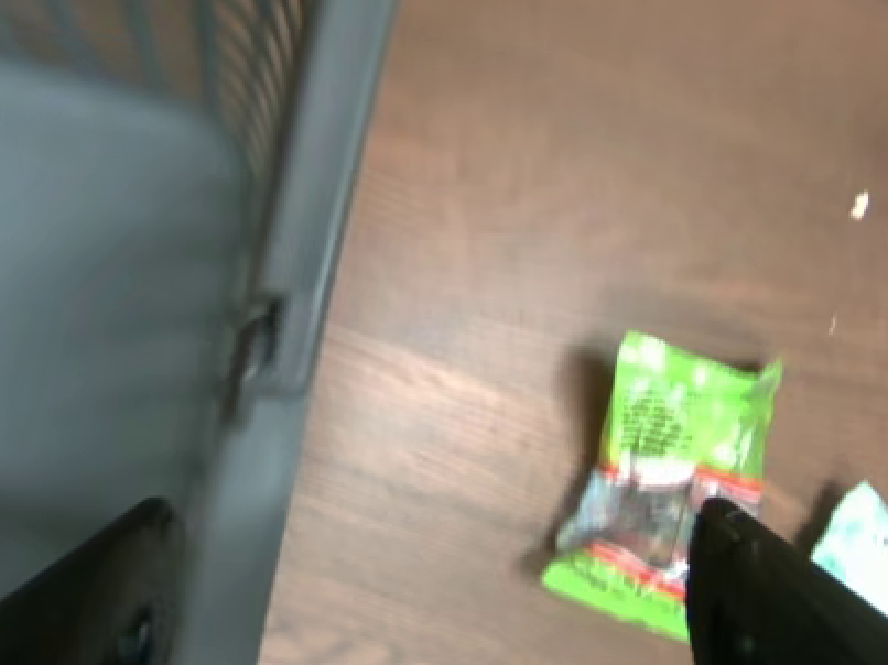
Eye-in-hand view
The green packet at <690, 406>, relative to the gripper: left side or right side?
right

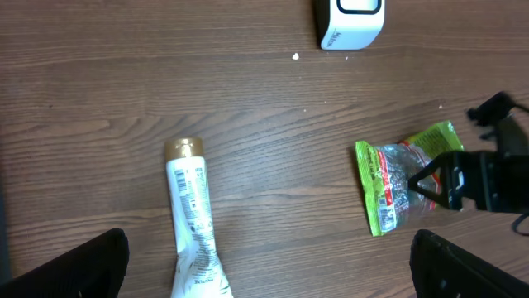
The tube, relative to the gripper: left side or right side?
left

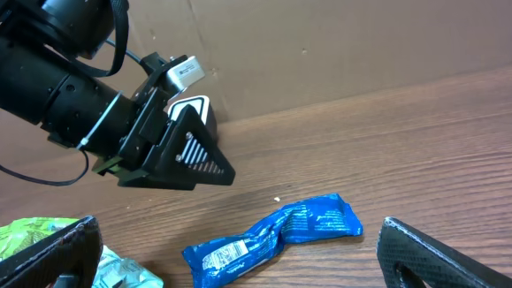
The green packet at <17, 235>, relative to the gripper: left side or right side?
left

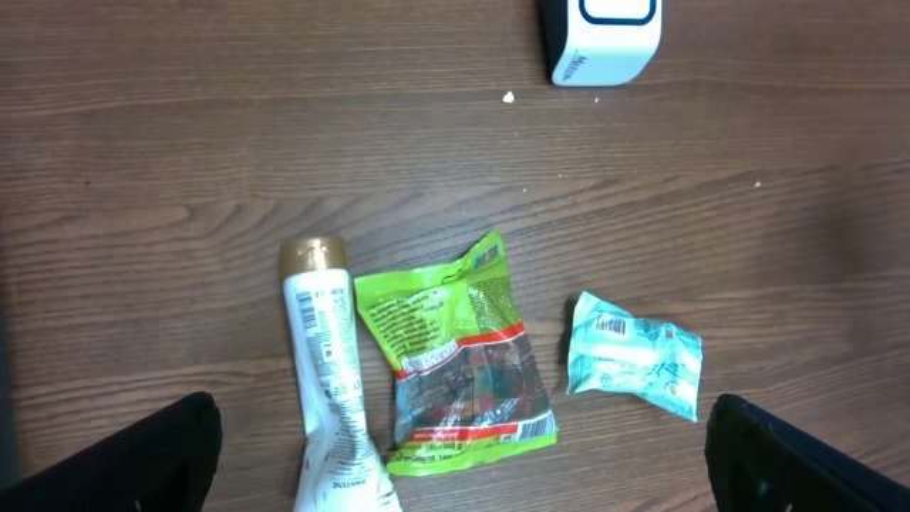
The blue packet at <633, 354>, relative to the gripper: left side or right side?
right

